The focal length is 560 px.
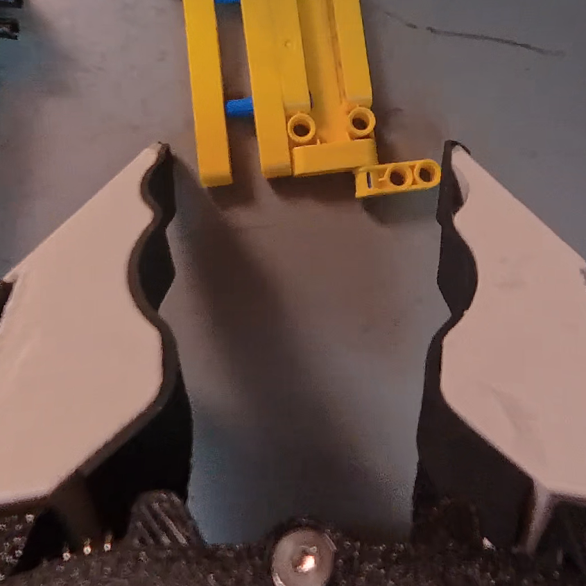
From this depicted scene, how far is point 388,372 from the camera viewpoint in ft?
0.514

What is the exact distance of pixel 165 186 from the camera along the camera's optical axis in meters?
0.115

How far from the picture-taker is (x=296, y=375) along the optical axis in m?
0.156

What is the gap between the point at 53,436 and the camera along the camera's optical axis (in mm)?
72

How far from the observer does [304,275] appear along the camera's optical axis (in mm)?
154

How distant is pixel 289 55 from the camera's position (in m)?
0.141

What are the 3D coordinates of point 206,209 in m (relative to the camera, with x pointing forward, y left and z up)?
(0.152, 0.023, 0.024)

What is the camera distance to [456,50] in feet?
0.493

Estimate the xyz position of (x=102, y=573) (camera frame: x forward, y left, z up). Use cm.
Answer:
(5.7, 1.7, -2.5)

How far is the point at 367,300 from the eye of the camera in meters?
0.155

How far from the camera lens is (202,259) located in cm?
15.3

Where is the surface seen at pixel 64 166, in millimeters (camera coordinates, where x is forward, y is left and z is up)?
(150, 61, 36)
